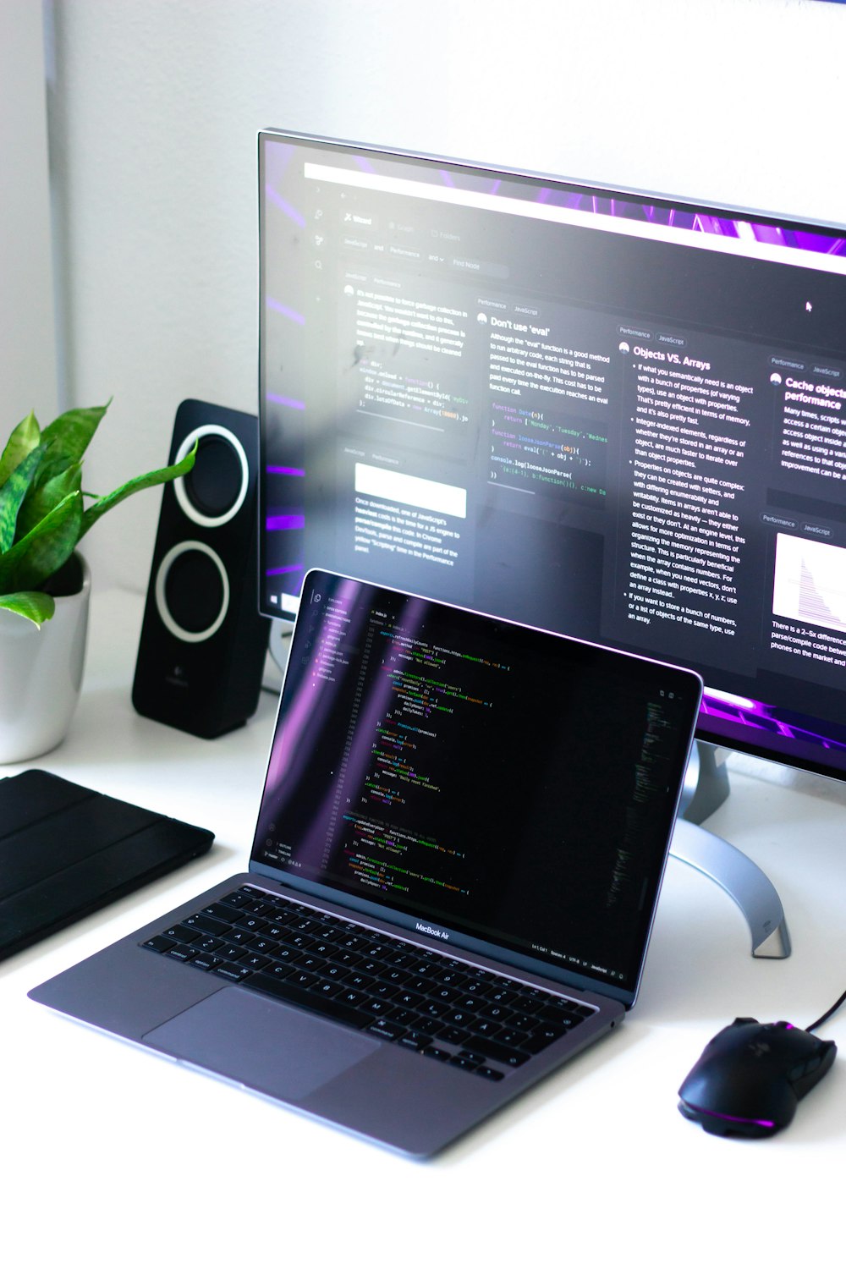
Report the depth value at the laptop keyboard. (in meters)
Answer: 1.40
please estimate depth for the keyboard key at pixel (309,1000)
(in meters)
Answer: 1.38
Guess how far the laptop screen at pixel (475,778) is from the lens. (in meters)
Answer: 1.45
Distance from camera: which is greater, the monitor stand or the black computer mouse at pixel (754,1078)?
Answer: monitor stand
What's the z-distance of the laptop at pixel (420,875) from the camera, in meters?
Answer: 1.46
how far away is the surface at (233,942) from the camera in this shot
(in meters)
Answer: 1.44
